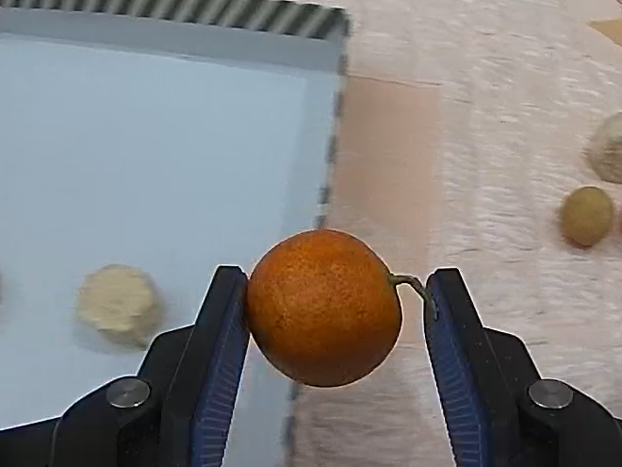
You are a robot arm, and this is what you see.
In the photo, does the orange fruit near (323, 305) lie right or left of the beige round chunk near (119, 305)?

right

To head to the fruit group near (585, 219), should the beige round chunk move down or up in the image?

up

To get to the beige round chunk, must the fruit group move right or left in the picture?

left

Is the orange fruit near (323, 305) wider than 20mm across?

yes

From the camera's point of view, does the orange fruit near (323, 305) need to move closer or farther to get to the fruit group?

farther

